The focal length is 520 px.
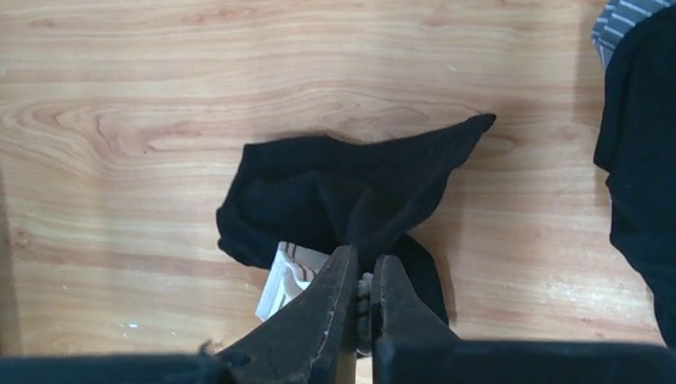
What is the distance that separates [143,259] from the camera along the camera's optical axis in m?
0.412

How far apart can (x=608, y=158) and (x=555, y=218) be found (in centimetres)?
8.3

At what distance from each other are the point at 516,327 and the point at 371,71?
0.180 metres

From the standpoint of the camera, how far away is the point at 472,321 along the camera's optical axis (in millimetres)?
321

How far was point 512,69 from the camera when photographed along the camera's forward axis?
0.929 feet

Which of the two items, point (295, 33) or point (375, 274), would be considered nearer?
point (375, 274)

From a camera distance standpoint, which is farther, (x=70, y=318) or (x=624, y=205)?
(x=70, y=318)

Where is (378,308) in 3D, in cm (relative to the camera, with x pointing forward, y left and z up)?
(9.8, -0.8, -2.2)

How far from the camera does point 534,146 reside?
0.287 metres

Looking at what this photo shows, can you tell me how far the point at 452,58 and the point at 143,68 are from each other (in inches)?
8.50

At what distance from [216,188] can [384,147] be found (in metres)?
0.129

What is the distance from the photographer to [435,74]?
0.301 meters

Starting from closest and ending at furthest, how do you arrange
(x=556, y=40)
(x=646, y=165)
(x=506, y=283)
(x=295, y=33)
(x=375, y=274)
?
1. (x=375, y=274)
2. (x=646, y=165)
3. (x=556, y=40)
4. (x=506, y=283)
5. (x=295, y=33)

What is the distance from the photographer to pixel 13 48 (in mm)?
418

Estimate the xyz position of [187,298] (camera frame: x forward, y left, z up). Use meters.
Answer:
(0.404, 0.112, -0.080)

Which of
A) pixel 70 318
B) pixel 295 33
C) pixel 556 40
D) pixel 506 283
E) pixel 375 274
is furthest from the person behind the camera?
pixel 70 318

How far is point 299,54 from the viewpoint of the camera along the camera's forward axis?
13.02 inches

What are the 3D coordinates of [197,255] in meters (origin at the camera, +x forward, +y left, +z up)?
(0.392, 0.102, -0.047)

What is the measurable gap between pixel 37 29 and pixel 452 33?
30.9 cm

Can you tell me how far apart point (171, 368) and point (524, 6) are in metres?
0.288

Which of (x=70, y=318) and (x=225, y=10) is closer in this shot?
(x=225, y=10)

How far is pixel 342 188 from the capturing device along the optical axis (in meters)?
0.310

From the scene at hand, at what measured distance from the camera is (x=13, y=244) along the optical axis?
462mm
